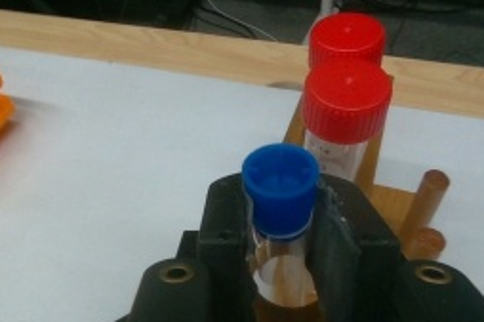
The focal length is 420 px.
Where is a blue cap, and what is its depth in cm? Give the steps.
Location: (281, 166)
Edges: (280, 145), (280, 239)
Span in pixels = 239 - 145 = 94 px
True span ≈ 2.0 cm
Distance = focal length × true span / span in pixels = 420 × 2.0 / 94 = 8.9 cm
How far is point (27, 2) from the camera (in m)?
1.39
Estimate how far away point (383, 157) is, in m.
0.26
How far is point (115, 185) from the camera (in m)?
0.26
